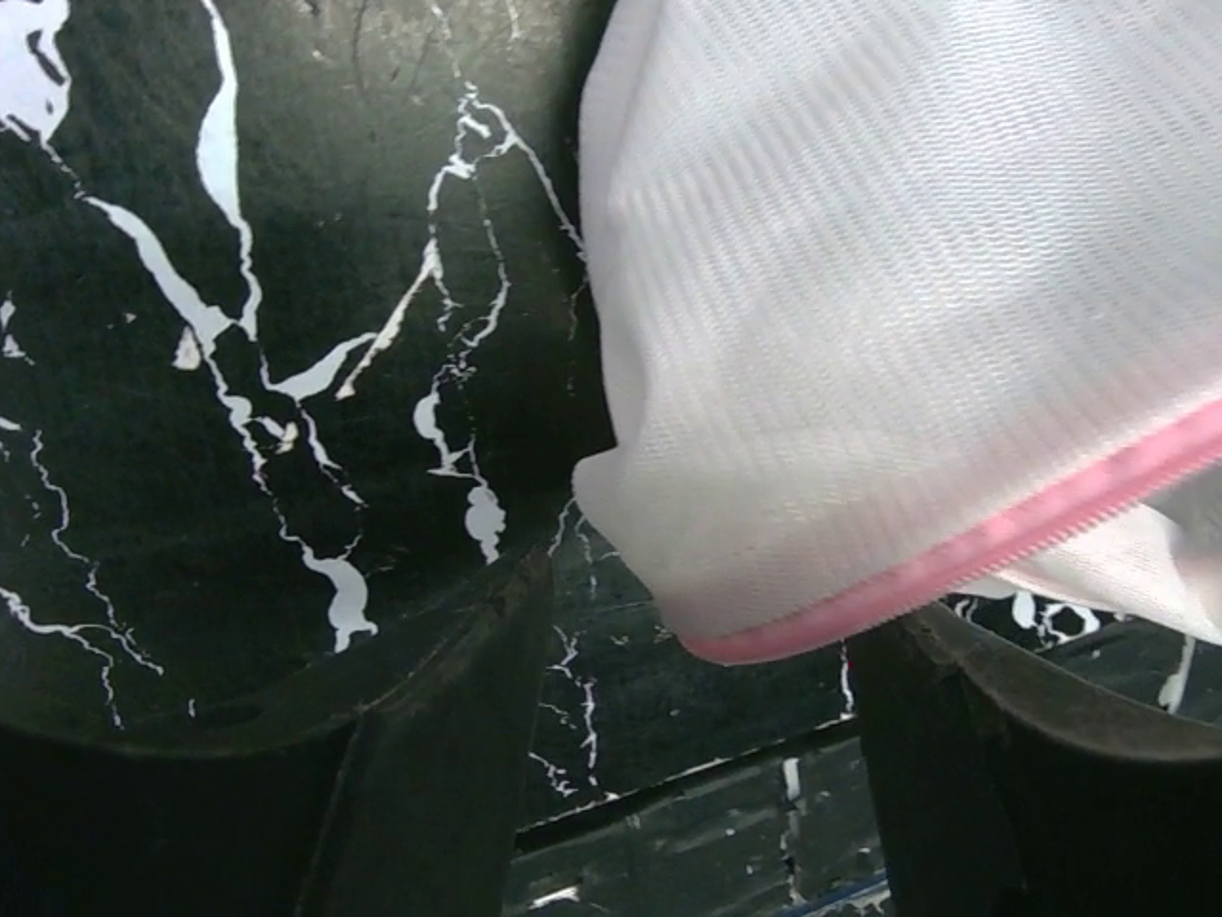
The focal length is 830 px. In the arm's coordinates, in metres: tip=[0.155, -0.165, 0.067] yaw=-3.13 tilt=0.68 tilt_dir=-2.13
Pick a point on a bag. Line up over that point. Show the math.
Bag: pixel (1062, 266)
Spot straight below the gripper: (607, 477)
Gap right in the picture ≈ 0.033 m
Gap up in the picture ≈ 0.055 m
Picture right, in the arm's axes = (cos(yaw), sin(yaw)) = (cos(-3.13), sin(-3.13)) = (-1.000, -0.012)
Picture up, in the arm's axes = (-sin(yaw), cos(yaw)) = (0.012, -1.000)
Move = gap right × picture right + gap up × picture up = 0.033 × (-1.000, -0.012) + 0.055 × (0.012, -1.000) = (-0.032, -0.055) m
Target = tip + move = (0.155, -0.165) + (-0.032, -0.055) = (0.123, -0.220) m
Length of the move = √((-0.032)² + (-0.055)²) = 0.064 m
Already lined up (within 0.02 m)? 0.064 ≥ 0.02, so no
